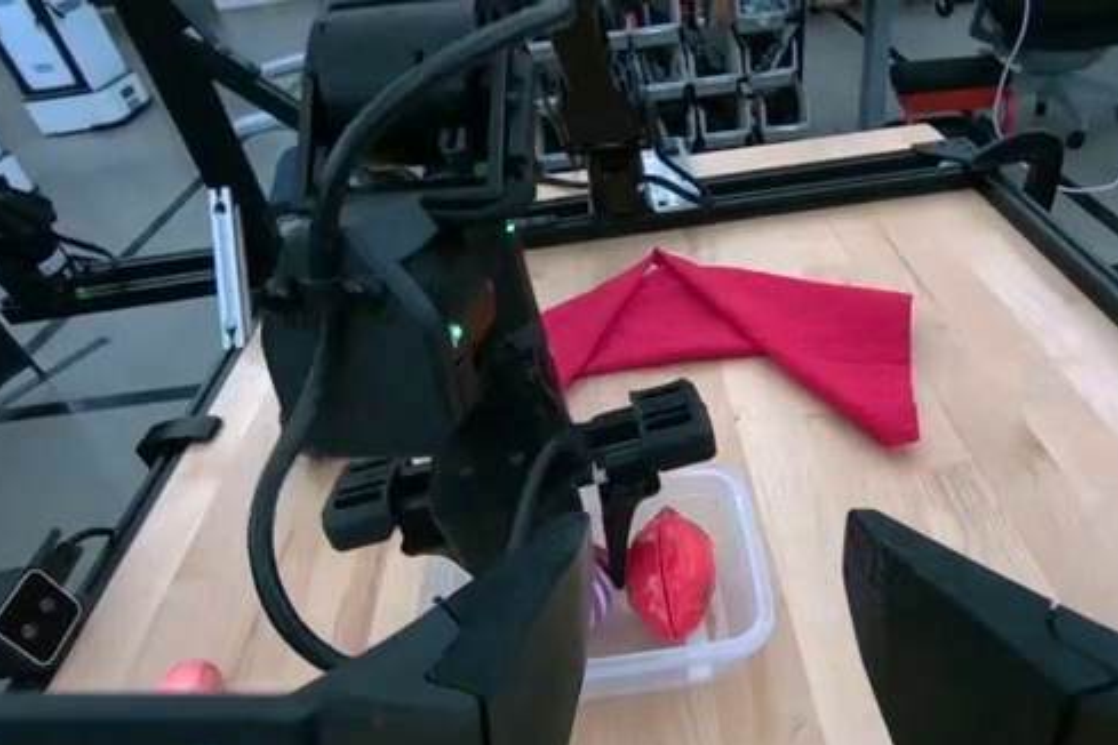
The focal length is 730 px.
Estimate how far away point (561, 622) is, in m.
0.08
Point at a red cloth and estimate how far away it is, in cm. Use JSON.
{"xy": [680, 311], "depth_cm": 62.3}
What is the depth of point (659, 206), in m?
0.76
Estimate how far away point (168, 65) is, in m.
0.61
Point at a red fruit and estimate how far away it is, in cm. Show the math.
Position in the image: (671, 551)
Endpoints: (635, 611), (709, 537)
Size in pixels = √((709 - 635)² + (611 - 537)²) = 105 px
Real size ≈ 5.5 cm
Depth = focal length × real size / size in pixels = 730 × 5.5 / 105 = 38.2 cm
